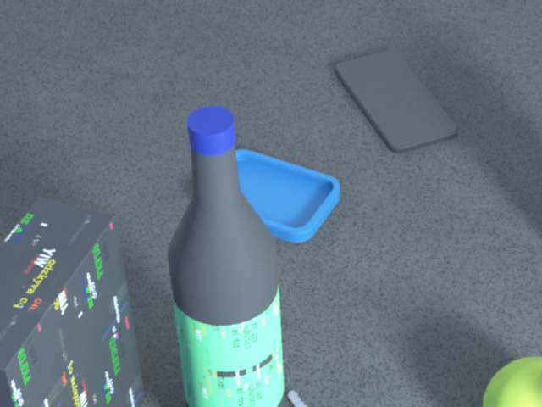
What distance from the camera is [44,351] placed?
0.884 metres

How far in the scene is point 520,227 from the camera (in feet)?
3.935

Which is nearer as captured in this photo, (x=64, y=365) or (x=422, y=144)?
(x=64, y=365)

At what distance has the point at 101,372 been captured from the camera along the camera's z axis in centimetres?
98.1

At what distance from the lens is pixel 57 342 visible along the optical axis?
0.899m

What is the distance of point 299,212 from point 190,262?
0.337 meters

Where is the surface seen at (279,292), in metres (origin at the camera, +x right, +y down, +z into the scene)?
(0.008, 0.077, 1.150)

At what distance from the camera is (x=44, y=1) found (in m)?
1.509

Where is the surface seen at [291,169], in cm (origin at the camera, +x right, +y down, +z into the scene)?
(2.0, -3.2, 125.6)

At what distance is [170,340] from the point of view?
111.4 centimetres

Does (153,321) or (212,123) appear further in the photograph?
(153,321)

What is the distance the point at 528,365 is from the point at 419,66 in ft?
1.588

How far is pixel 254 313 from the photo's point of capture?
0.920 metres

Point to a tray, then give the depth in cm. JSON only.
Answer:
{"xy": [286, 194], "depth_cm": 124.1}

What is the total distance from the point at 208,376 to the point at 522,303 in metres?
0.313

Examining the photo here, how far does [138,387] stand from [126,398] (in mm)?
21

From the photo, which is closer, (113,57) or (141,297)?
(141,297)

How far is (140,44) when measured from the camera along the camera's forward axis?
1.438 meters
